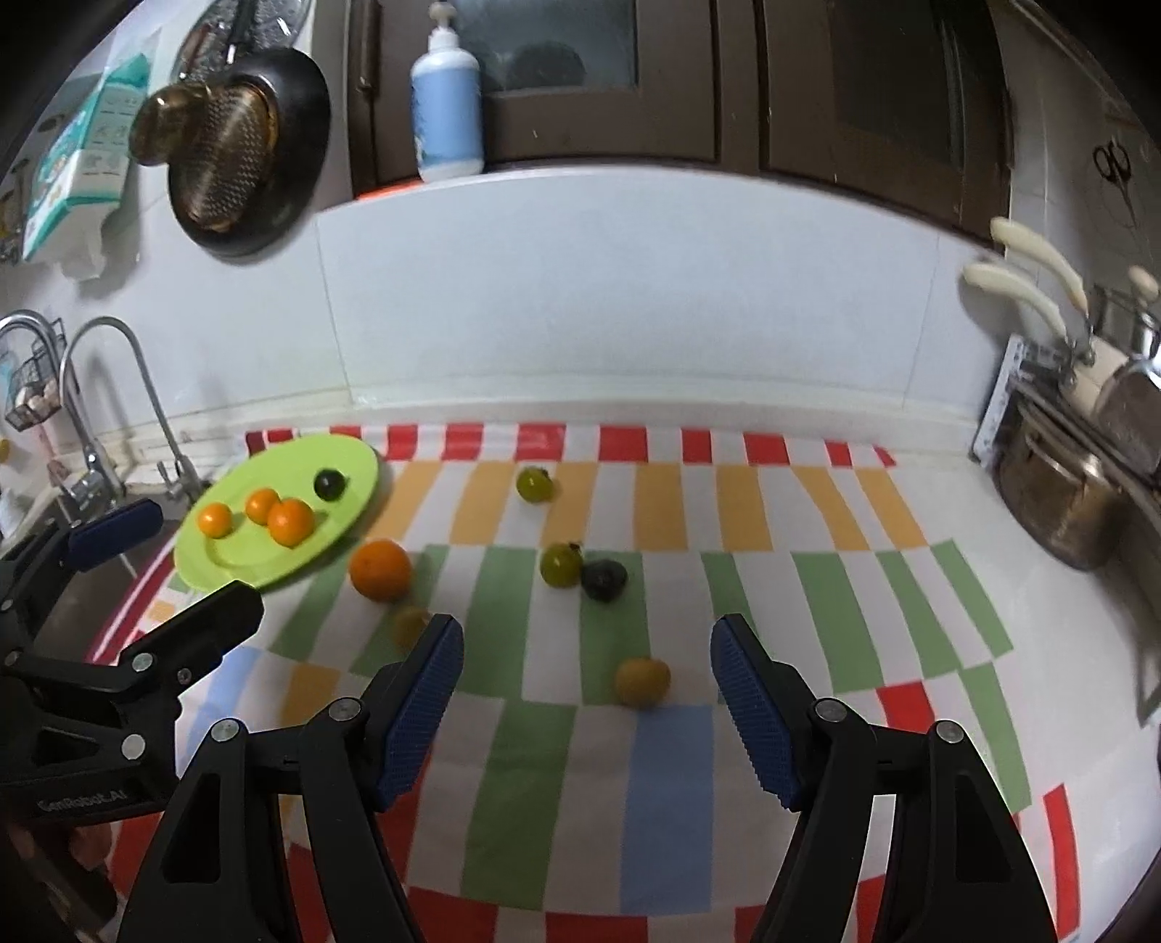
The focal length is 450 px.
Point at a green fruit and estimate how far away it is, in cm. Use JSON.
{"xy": [562, 561], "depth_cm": 26.5}
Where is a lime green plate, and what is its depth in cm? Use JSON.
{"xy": [247, 555], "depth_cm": 28.9}
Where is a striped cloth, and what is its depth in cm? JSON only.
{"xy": [562, 817], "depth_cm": 16.3}
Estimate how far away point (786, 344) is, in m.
0.364
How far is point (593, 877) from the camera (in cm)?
13.9
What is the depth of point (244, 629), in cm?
10.0
